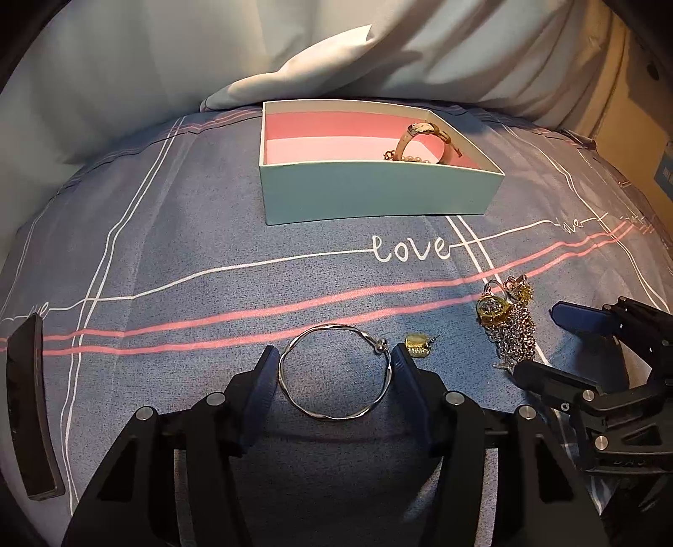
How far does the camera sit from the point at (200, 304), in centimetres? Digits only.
13.9
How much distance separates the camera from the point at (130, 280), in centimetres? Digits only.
14.9
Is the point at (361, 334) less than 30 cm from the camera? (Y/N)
Y
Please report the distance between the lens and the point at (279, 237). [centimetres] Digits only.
17.0
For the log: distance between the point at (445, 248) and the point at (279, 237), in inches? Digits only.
4.7
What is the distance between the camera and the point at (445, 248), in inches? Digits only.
7.1
